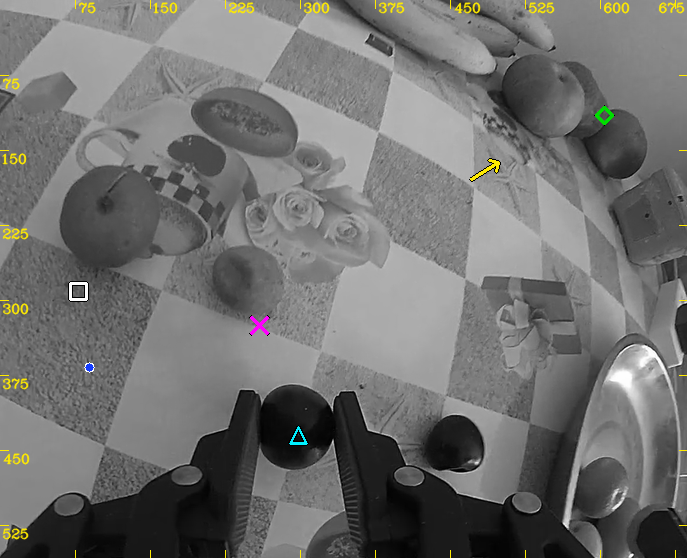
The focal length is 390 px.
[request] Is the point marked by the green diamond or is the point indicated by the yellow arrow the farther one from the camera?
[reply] The point marked by the green diamond
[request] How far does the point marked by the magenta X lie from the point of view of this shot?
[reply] 14.6 cm
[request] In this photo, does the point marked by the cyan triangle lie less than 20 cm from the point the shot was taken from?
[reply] Yes
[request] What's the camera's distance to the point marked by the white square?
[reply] 11.9 cm
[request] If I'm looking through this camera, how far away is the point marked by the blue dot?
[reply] 11.3 cm
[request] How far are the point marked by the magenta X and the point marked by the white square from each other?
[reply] 7.1 cm
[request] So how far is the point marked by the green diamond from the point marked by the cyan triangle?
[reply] 40.1 cm
